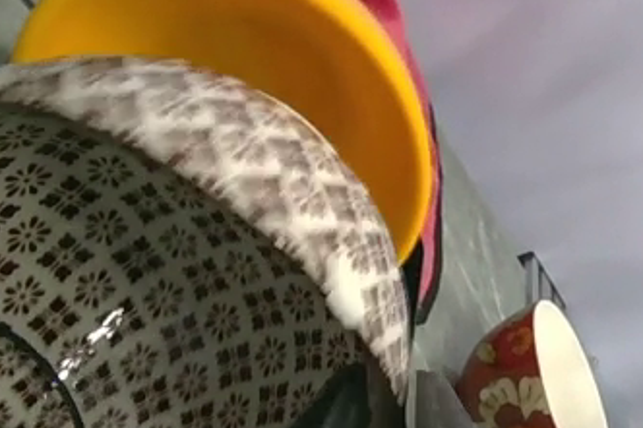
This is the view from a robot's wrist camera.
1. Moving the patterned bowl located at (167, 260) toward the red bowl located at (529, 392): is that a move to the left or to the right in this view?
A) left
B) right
B
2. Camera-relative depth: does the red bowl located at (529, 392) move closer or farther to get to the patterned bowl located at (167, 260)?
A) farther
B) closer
B
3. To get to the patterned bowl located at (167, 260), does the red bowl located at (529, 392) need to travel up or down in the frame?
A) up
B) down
A
